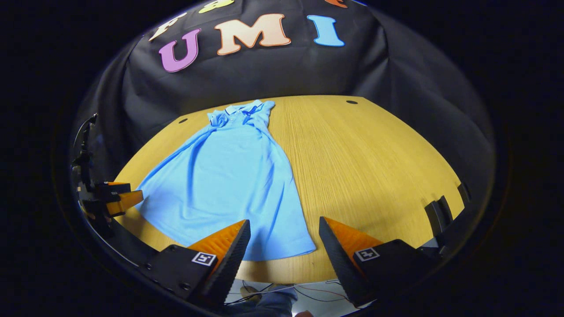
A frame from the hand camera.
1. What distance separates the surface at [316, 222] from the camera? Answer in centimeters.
16.1 cm
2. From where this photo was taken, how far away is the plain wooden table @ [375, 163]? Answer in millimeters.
227 mm
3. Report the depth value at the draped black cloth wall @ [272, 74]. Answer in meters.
0.567 m
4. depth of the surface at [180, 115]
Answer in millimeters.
672 mm
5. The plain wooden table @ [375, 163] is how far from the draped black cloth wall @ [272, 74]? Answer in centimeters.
63.6 cm
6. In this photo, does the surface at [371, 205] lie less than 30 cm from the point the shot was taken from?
Yes
